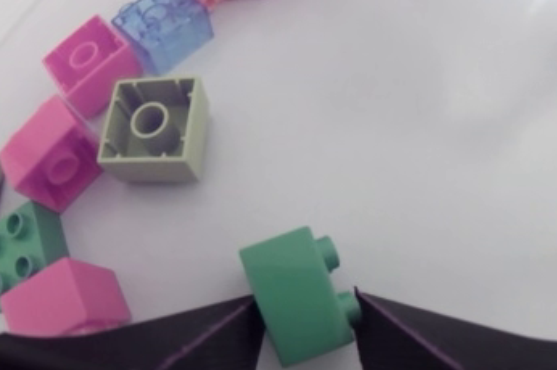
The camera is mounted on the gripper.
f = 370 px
How wide is the green duplo brick where the fingers would close on it? Answer: 19 millimeters
Depth reading at the green duplo brick? Answer: 86 millimeters
Can you estimate how long the green duplo brick is? Answer: 31 millimeters
